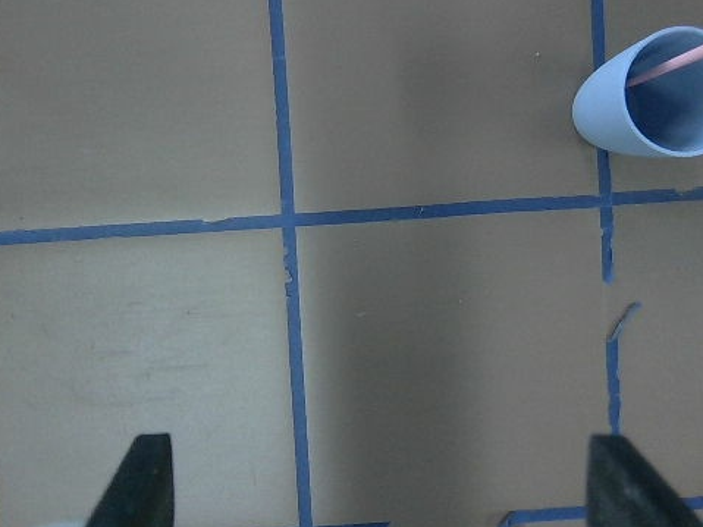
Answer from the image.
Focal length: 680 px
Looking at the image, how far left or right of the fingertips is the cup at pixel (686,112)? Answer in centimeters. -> 23.4 right
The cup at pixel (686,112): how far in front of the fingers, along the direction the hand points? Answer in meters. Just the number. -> 0.318
